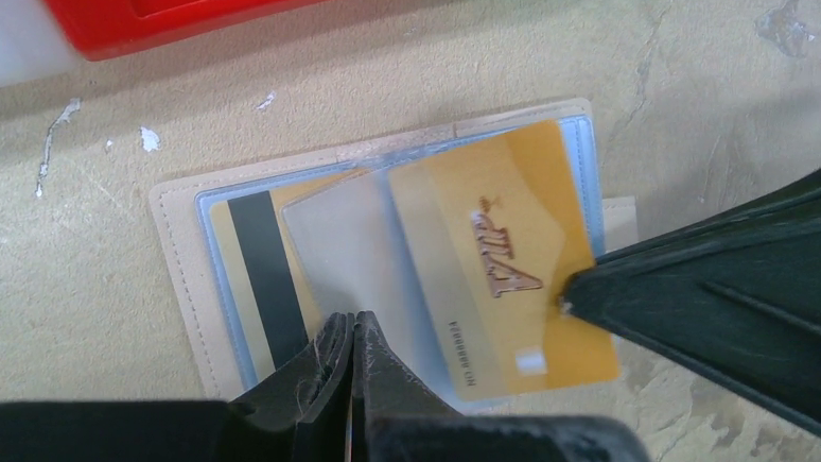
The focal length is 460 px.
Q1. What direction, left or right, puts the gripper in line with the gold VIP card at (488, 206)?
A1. right

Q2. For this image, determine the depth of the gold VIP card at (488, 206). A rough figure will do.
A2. about 6 inches

